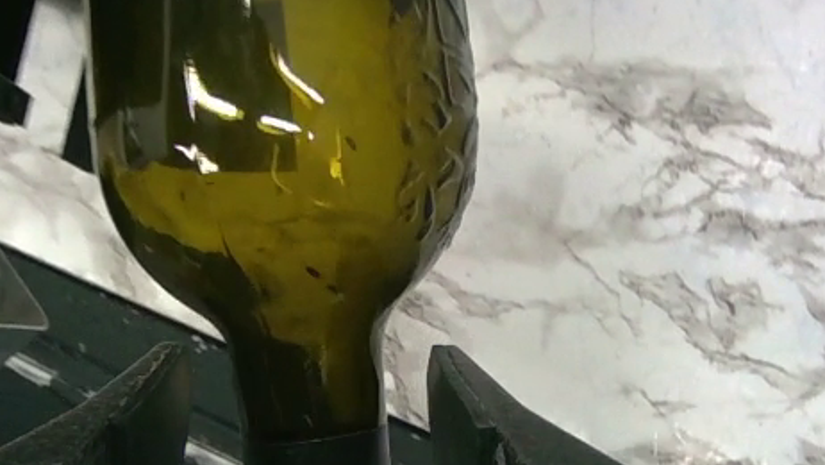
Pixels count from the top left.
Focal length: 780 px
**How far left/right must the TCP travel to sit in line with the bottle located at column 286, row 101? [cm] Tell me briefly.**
0.3 centimetres to the left, approximately.

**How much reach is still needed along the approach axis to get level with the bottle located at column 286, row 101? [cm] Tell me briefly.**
Around 1.2 centimetres to go.

